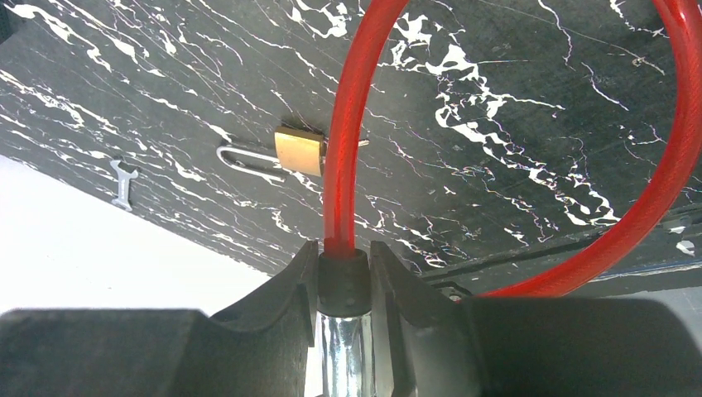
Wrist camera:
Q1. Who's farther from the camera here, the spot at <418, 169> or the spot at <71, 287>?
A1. the spot at <71, 287>

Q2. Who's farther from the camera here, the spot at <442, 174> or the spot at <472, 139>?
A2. the spot at <442, 174>

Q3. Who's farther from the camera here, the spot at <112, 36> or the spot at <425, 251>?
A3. the spot at <425, 251>

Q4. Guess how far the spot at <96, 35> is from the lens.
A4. 0.308 m

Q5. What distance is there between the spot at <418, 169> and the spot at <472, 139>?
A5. 0.064 m

